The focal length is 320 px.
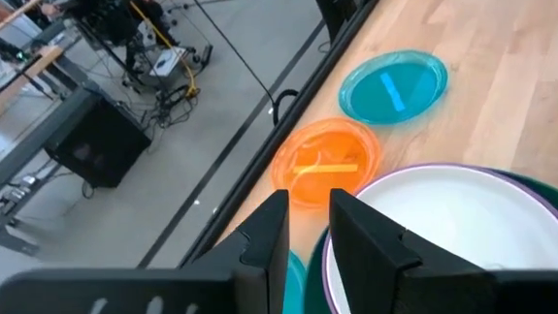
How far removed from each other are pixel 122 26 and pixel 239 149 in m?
1.569

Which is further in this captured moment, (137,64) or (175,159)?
(137,64)

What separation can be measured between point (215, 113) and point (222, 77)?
1.571 ft

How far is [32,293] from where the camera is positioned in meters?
0.035

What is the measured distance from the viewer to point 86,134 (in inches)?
84.15

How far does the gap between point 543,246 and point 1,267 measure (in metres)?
3.262

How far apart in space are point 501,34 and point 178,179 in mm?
1948

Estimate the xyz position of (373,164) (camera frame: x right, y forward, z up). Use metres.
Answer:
(0.124, 0.416, -0.010)

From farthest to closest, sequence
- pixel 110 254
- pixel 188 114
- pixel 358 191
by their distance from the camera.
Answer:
pixel 188 114, pixel 110 254, pixel 358 191

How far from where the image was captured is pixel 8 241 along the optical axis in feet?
7.361

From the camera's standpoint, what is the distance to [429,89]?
1.481 feet

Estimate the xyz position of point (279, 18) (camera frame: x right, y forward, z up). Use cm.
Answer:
(0.9, 293.6, 130.2)

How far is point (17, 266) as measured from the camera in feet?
7.544

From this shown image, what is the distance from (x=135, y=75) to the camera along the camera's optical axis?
2925mm

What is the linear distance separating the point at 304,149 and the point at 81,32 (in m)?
2.836

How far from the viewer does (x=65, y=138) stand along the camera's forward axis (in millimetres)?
2040

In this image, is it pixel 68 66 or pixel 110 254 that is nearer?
pixel 110 254

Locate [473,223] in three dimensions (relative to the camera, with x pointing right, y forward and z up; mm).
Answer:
(175, 282, -60)

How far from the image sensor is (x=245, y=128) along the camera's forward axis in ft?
6.993

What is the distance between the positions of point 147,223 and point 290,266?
1.819m

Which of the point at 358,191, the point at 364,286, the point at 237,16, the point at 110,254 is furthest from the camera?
the point at 237,16

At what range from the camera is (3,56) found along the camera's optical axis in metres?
2.254

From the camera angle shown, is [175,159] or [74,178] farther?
[74,178]
